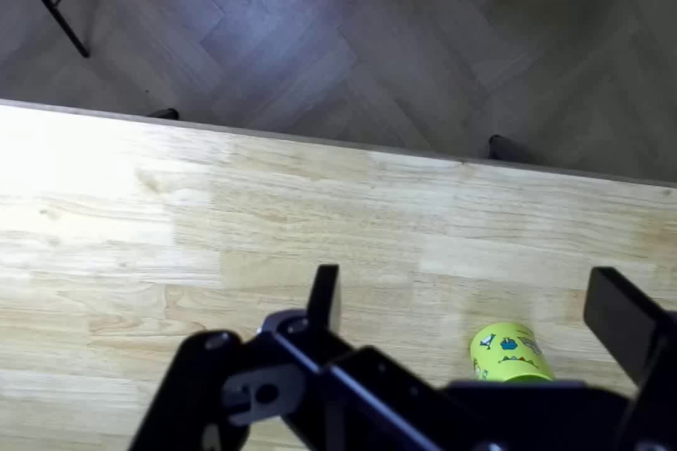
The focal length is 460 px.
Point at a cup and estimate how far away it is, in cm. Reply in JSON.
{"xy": [506, 354], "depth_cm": 51.8}
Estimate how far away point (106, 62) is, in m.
1.340
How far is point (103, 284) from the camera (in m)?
0.545
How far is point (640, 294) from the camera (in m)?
0.135
